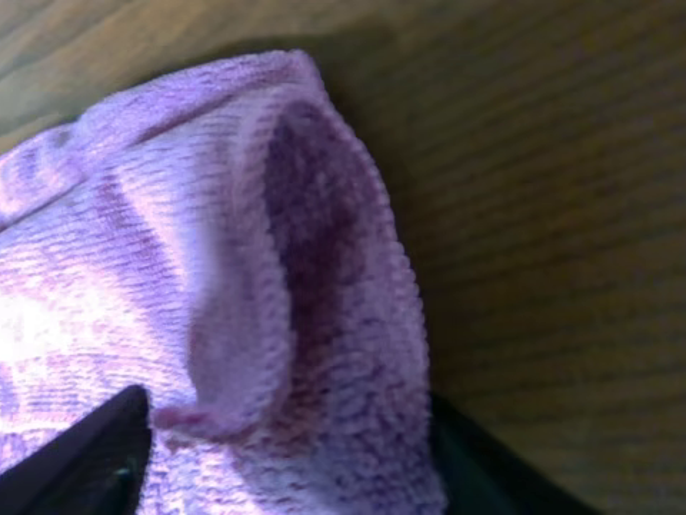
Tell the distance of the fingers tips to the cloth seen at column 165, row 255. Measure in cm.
The separation between the fingertips and the cloth seen at column 165, row 255 measures 4.3 cm.
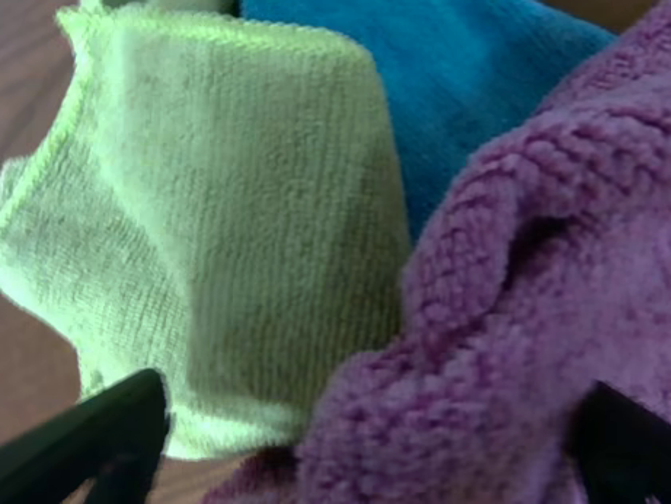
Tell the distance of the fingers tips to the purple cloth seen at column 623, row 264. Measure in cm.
The separation between the fingertips and the purple cloth seen at column 623, row 264 measures 5.6 cm.
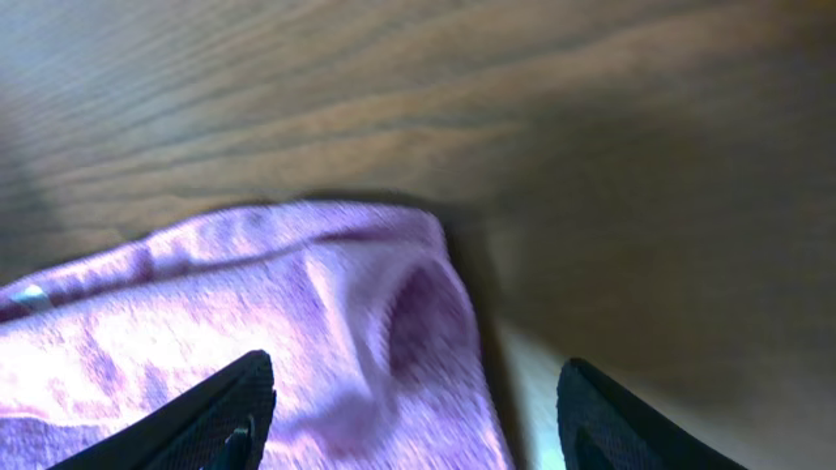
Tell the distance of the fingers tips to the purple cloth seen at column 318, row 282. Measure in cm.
The separation between the fingertips and the purple cloth seen at column 318, row 282 measures 5.7 cm.
